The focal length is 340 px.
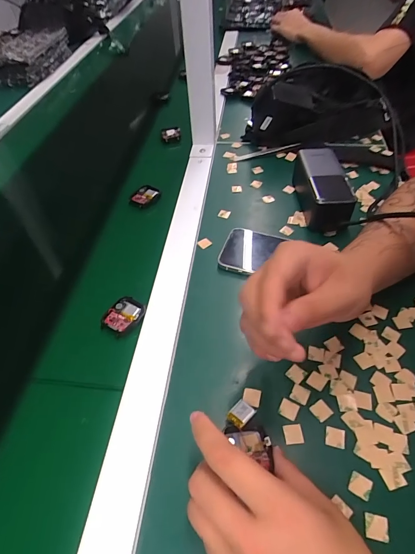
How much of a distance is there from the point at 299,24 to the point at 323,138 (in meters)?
0.617

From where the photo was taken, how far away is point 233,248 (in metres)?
0.438

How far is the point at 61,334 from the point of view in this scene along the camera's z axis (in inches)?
15.65

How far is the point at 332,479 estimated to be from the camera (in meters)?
0.273

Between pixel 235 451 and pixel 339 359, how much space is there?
173 mm

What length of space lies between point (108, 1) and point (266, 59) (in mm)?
996

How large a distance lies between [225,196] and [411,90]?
3.183 feet

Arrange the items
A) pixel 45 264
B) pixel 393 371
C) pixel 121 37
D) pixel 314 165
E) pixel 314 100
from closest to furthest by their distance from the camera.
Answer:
pixel 393 371, pixel 314 165, pixel 314 100, pixel 45 264, pixel 121 37

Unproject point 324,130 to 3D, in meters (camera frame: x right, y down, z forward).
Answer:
(0.202, -0.252, 0.588)

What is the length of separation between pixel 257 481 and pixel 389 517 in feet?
0.430

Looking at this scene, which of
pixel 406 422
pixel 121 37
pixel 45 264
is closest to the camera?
pixel 406 422

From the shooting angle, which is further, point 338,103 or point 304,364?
point 338,103

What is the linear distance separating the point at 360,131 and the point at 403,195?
0.309 metres

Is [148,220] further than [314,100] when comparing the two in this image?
No

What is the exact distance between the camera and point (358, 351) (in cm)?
34.4

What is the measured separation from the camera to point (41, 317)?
973 mm

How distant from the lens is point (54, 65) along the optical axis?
1.038 metres

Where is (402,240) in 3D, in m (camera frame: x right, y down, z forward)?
(0.187, -0.035, 0.326)

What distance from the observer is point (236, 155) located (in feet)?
1.974

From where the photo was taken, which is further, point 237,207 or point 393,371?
point 237,207

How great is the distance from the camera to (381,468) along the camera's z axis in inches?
10.85

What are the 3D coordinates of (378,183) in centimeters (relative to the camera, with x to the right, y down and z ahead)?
(26.5, -14.5, 53.0)

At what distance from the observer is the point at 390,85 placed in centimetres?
109.5
